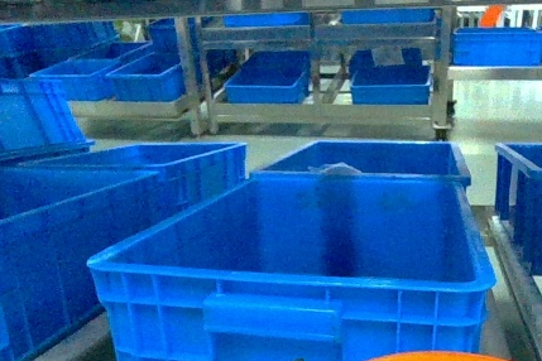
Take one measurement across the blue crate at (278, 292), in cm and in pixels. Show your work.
Actual span ≈ 35.6 cm
Endpoints: (115, 346), (476, 227)
Span in pixels = √((476 − 115)² + (346 − 227)²) = 380 px
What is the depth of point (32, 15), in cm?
115.5
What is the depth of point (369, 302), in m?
0.37
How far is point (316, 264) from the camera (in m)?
0.81
